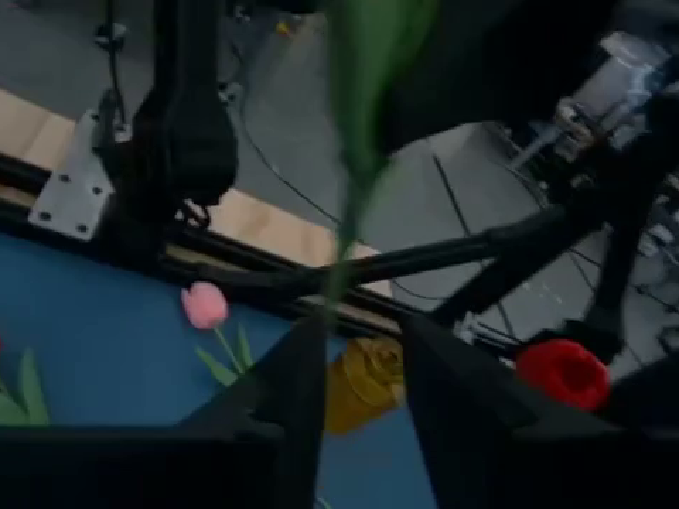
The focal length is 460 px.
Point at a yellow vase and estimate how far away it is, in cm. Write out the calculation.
Pixel: (367, 390)
Edge pixels: (364, 338), (364, 423)
Size in pixels = 423 - 338 = 85 px
True size ≈ 7.9 cm
Depth = focal length · true size / size in pixels = 460 · 7.9 / 85 = 42.8 cm
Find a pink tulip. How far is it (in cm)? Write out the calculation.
Pixel: (202, 297)
Edge pixels: (193, 286), (217, 326)
Size in pixels = √((217 - 193)² + (326 - 286)²) = 47 px
True size ≈ 4.5 cm
Depth = focal length · true size / size in pixels = 460 · 4.5 / 47 = 44.0 cm
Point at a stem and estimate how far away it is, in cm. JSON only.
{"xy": [221, 338], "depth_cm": 44.0}
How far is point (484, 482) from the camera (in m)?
0.065
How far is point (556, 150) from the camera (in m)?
4.840
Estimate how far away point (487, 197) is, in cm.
396.4
